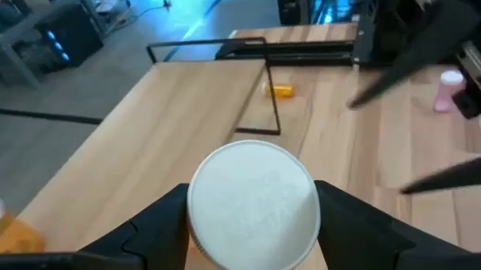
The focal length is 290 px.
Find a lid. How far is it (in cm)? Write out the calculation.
Position in the image: (252, 193)
Edge pixels: (188, 209), (319, 209)
Size in the image = 319 - 188 = 131 px
Physical size ≈ 4.1 cm
Depth = focal length × physical size / size in the image = 290 × 4.1 / 131 = 9.1 cm
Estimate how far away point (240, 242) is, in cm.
8.5
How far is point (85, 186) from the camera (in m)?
0.326
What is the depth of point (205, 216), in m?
0.086
